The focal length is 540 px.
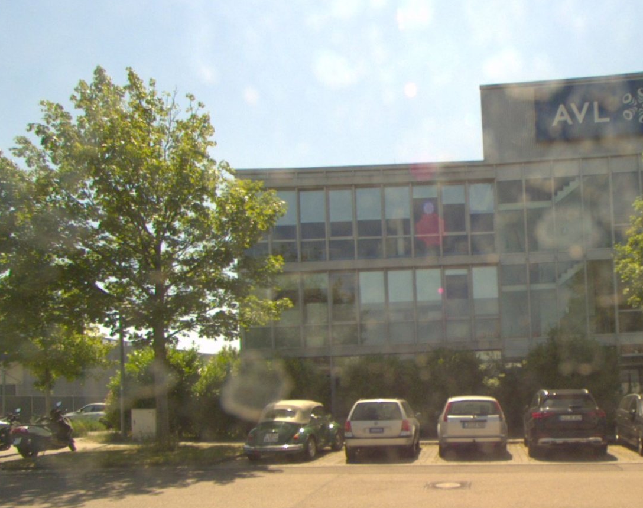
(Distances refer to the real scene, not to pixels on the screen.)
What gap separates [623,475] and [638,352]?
14.6 m

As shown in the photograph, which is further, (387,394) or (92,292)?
(387,394)

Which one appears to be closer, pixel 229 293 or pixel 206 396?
pixel 229 293

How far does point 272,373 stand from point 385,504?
11.5m

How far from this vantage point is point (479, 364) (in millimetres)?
18368

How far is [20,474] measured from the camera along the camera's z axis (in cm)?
1292

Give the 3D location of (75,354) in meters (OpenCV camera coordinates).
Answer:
(-9.47, 4.17, 24.21)

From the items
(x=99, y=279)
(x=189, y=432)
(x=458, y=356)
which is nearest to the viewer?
(x=99, y=279)

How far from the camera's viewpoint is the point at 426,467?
1140 centimetres

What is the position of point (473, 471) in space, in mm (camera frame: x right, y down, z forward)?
(3115, 4439, 10438)

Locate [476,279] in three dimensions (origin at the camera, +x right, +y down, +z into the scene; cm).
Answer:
(650, 81, 2247)

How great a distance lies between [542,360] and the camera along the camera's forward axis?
17.1m

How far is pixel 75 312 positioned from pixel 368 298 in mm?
11635

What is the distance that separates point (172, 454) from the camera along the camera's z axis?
15085 mm

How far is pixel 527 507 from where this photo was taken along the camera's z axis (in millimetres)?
7029

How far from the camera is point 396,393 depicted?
61.2 feet

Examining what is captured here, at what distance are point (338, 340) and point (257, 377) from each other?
4.82 meters

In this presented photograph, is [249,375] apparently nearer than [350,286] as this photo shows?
Yes

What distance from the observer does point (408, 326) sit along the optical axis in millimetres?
22678

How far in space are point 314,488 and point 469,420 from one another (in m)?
4.28

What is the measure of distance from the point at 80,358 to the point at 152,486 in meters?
14.6

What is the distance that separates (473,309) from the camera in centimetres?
2199

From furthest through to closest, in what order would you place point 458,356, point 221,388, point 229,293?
point 221,388
point 458,356
point 229,293
